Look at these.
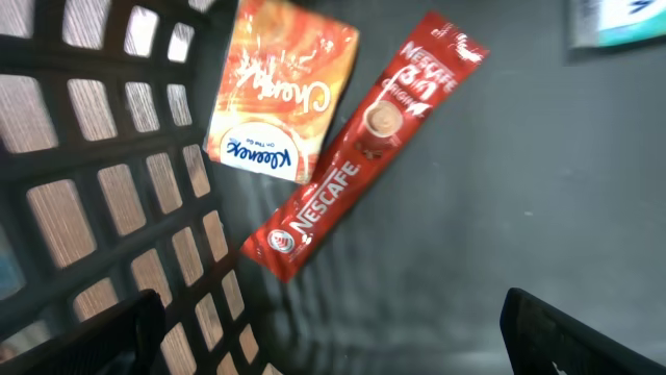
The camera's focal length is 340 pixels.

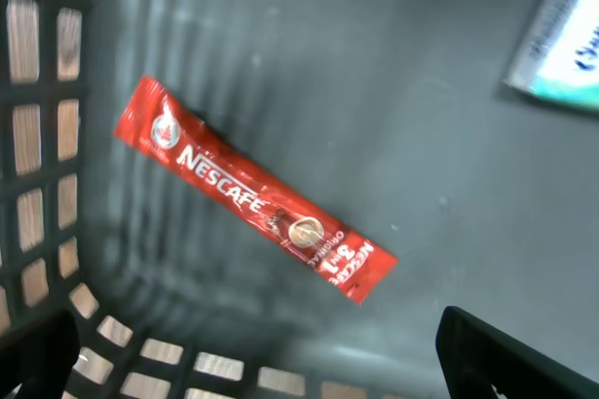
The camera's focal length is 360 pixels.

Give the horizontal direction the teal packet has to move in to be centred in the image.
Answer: left
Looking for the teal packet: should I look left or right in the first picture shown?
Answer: right
